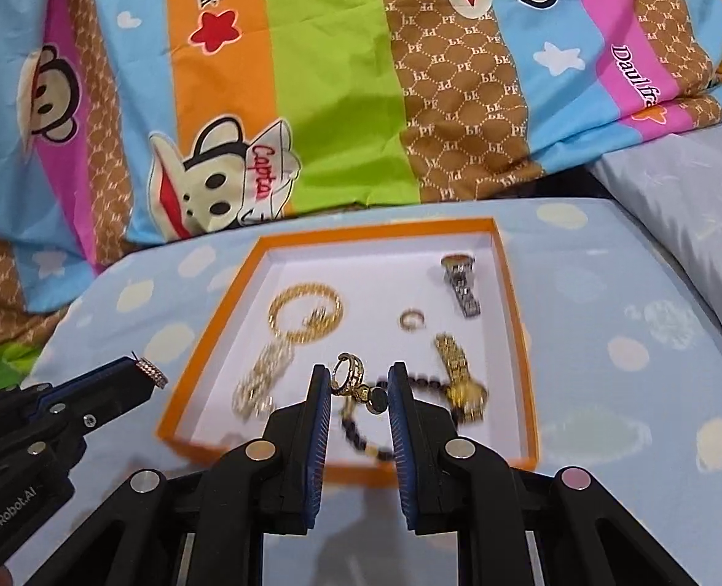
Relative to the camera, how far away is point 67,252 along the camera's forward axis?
19.76 inches

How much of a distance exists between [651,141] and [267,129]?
465 mm

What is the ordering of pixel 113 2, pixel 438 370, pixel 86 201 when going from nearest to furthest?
pixel 438 370
pixel 113 2
pixel 86 201

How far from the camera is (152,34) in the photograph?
36.2 centimetres

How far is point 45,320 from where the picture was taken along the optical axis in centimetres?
46.8

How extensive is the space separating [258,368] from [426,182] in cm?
26.6

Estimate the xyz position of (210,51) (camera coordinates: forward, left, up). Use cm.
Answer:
(38.3, 19.1, 30.5)

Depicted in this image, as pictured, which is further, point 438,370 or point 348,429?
point 438,370

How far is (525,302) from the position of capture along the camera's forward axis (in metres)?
0.256

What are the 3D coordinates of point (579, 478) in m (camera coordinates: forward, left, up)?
(0.064, -0.046, -0.040)

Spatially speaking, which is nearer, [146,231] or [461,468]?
[461,468]

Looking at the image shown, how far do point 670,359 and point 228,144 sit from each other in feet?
1.602

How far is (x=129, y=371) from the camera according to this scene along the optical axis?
135mm

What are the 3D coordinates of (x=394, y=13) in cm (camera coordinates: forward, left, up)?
(36.0, -4.0, 32.9)

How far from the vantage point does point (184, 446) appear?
0.628 ft

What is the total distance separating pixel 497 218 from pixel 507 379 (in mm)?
185

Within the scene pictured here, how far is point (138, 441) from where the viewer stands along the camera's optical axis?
0.225 metres

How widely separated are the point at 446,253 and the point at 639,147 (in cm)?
28.2

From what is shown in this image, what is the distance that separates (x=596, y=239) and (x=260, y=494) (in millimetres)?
330

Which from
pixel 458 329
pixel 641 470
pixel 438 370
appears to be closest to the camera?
pixel 641 470

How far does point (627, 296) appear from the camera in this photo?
234 mm

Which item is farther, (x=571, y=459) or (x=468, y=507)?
(x=571, y=459)

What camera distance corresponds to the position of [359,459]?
194 millimetres
